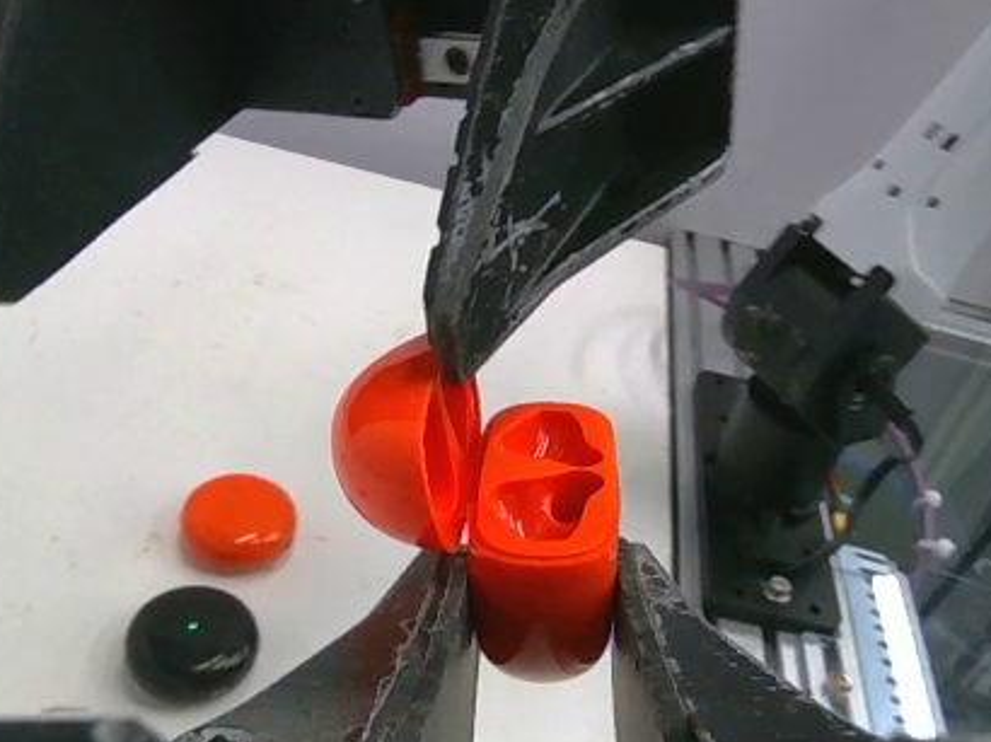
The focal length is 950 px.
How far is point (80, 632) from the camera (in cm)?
37.0
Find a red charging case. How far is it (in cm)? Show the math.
Location: (545, 528)
Endpoints: (385, 355), (610, 608)
Apparent size = sqrt((610 - 385)^2 + (608 - 355)^2) = 339 px
Real size: about 4.6 cm
Distance = focal length * real size / apparent size = 950 * 4.6 / 339 = 12.9 cm
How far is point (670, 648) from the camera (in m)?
0.10
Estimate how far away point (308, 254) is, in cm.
61.1
